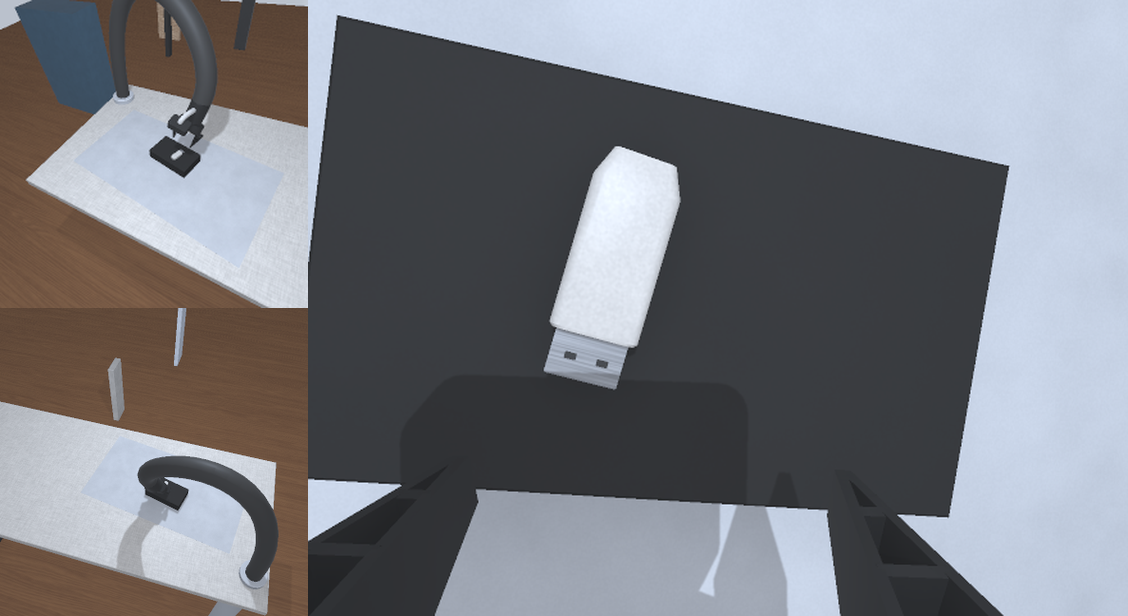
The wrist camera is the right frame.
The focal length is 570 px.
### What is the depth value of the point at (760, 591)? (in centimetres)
Approximately 16.6 cm.

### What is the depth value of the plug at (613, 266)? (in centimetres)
Approximately 10.7 cm.

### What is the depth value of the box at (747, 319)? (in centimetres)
Approximately 12.3 cm.

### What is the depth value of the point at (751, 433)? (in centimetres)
Approximately 12.6 cm.

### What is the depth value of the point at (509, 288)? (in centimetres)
Approximately 11.2 cm.

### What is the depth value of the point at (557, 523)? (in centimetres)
Approximately 15.1 cm.

